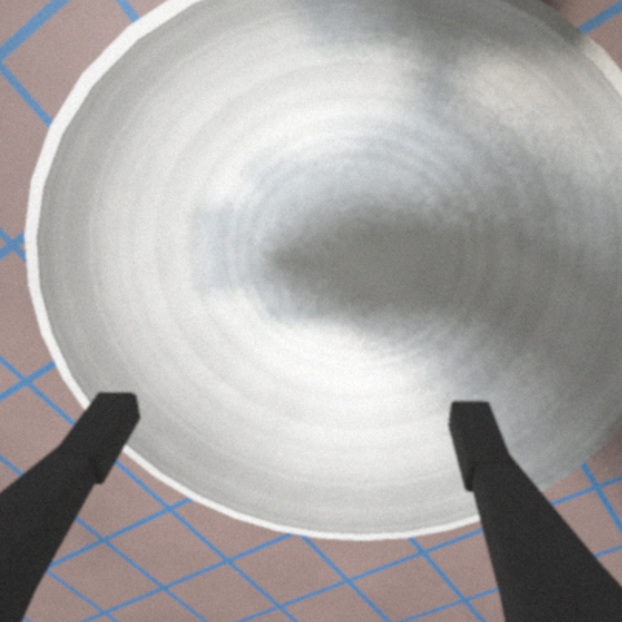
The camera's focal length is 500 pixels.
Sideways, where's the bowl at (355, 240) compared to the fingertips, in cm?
The side-to-side move that centers the gripper on the bowl is 1.4 cm to the right.
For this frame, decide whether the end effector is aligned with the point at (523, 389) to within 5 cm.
No.
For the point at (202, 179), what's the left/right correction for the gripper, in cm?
The arm's lateral step to align the jaws with the point at (202, 179) is 3.7 cm to the left.
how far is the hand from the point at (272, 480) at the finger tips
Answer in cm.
Right now, the point at (272, 480) is 9.6 cm from the gripper tips.
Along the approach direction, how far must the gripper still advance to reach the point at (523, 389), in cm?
Along the tool axis, the point at (523, 389) sits beyond the tool tip by 6.2 cm.
